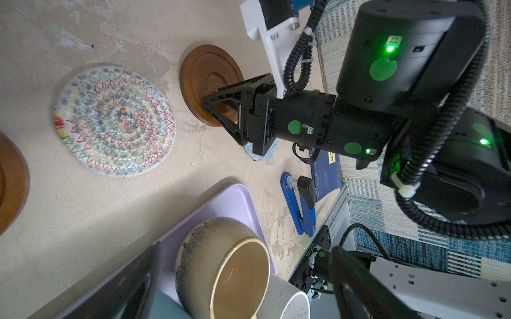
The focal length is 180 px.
[request] Are my finger tips less than 250 mm off from the speckled white cup at column 286, row 303?
[reply] yes
[request] How deep is the wooden coaster at column 210, row 70 relative to the fingertips, in the gripper's pointing direction? Reply in plain English.
[reply] Looks like 207 mm.
[request] up or down, tool frame, gripper line to the wooden coaster at column 210, row 70, how far
Reply in plain English.
[reply] 74 mm up relative to the gripper axis.
[request] Sideways, where's the wooden coaster at column 210, row 70 compared to the fingertips? Reply in plain English.
[reply] For the wooden coaster at column 210, row 70: 51 mm left.
